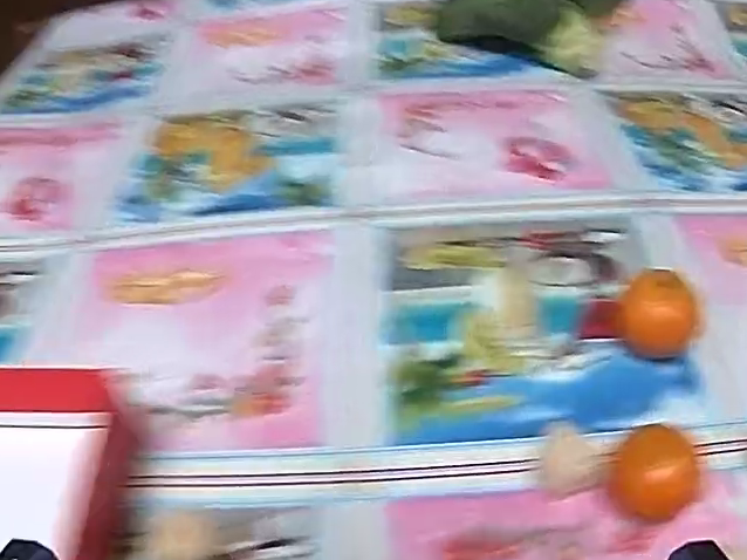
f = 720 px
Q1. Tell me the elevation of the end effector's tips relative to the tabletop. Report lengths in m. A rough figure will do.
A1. ~0.09 m

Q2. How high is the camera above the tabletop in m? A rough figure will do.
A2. ~0.20 m

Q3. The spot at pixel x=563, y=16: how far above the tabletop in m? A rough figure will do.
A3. ~0.04 m

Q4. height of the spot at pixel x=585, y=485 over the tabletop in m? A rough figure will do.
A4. ~0.00 m

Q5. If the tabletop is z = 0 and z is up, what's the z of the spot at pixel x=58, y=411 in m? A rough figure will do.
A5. ~0.02 m

